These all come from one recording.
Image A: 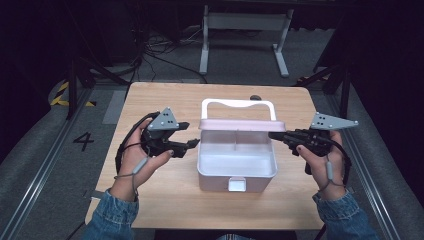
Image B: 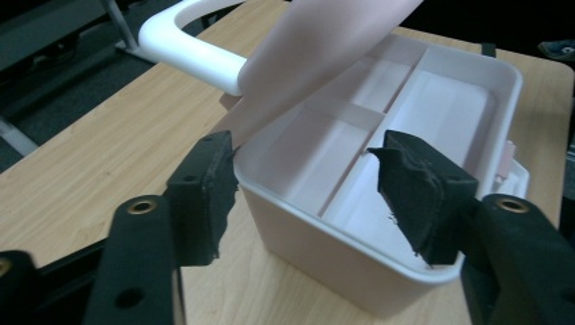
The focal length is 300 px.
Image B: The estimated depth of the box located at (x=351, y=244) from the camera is 16.4 cm.
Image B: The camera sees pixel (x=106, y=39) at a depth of 188.4 cm.
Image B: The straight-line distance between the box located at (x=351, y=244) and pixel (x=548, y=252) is 11.3 cm.
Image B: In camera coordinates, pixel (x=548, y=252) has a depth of 5.5 cm.
